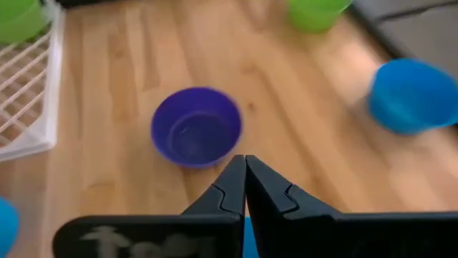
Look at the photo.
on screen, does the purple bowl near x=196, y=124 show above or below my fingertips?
above
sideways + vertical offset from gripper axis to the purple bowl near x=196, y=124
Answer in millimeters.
57 mm to the left / 62 mm down
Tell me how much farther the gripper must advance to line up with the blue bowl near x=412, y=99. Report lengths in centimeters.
26.4 cm
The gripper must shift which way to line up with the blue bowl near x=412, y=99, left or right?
right
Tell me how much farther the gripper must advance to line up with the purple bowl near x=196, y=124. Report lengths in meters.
0.232 m
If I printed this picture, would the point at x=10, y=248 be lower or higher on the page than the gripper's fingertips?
lower
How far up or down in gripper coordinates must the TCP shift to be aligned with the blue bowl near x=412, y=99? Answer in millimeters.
32 mm down
